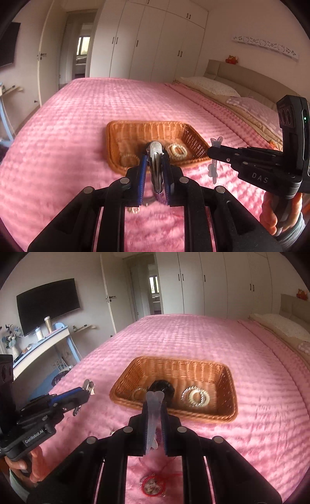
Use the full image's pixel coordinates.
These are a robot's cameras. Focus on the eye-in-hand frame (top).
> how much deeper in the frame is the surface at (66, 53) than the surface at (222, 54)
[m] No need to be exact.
0.7 m
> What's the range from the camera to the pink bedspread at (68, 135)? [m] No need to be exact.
0.3 m
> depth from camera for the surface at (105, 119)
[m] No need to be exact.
0.5 m
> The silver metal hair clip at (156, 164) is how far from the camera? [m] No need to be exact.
0.1 m
